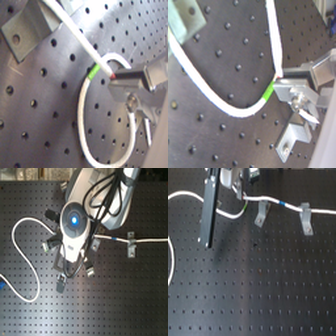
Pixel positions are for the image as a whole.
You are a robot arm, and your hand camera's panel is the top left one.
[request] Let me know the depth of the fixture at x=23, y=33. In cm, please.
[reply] It's 10.9 cm away.
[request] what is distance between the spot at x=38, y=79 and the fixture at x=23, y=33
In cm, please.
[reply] My estimate is 3.5 cm.
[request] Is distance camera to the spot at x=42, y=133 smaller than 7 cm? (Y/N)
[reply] N
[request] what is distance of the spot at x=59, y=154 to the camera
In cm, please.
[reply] The spot at x=59, y=154 sits about 13.8 cm away.
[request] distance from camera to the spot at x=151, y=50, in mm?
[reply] 254 mm from the camera.
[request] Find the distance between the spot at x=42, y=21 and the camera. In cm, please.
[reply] It's about 10.2 cm away.
